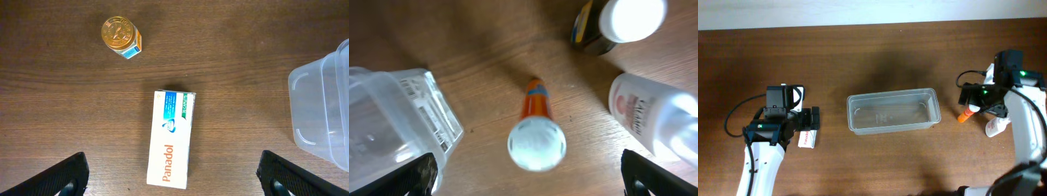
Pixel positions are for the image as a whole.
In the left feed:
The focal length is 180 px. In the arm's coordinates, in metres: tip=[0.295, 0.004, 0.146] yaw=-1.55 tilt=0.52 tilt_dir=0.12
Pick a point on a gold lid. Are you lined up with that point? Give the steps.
Gold lid: at (121, 35)
Going straight down, the gripper lands at: (179, 131)
Gap right in the picture ≈ -0.070 m
Gap up in the picture ≈ 0.114 m
Picture right, in the arm's axes = (cos(yaw), sin(yaw)) = (cos(-1.55), sin(-1.55)) = (0.021, -1.000)
Picture up, in the arm's axes = (-sin(yaw), cos(yaw)) = (1.000, 0.021)
Move = gap right × picture right + gap up × picture up = -0.070 × (0.021, -1.000) + 0.114 × (1.000, 0.021) = (0.113, 0.072) m
New position = tip + move = (0.295, 0.004) + (0.113, 0.072) = (0.408, 0.076) m
Distance to move = √(0.113² + 0.072²) = 0.134 m
Lined up (within 0.02 m)? 0.134 ≥ 0.02, so no
